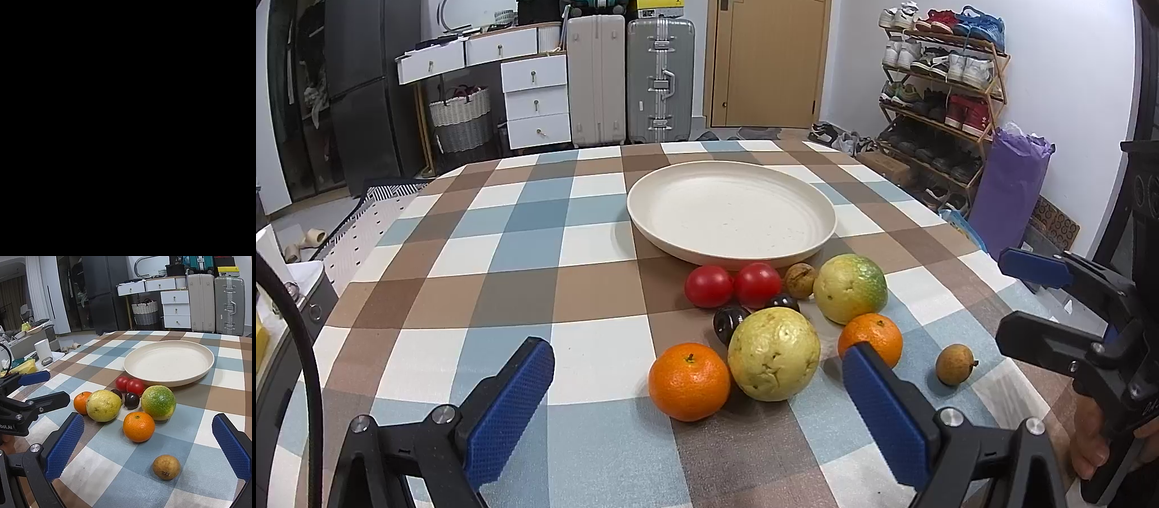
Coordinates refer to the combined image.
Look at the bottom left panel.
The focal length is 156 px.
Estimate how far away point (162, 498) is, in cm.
12.0
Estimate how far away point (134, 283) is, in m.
1.76
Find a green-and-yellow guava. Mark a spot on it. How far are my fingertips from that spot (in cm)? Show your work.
Where the fingertips would meet: at (149, 415), depth ≈ 12.9 cm
Green-and-yellow guava: at (157, 402), depth ≈ 19.4 cm
Forward = object depth - fingertip depth = 19.4 - 12.9 = 6.5 cm
Right of the fingertips ≈ 1.2 cm
Down from the fingertips ≈ 0.2 cm
Distance = sqrt(forward^2 + right^2 + down^2) = sqrt(6.5^2 + 1.2^2 + 0.2^2) = 6.6 cm
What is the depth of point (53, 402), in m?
0.14
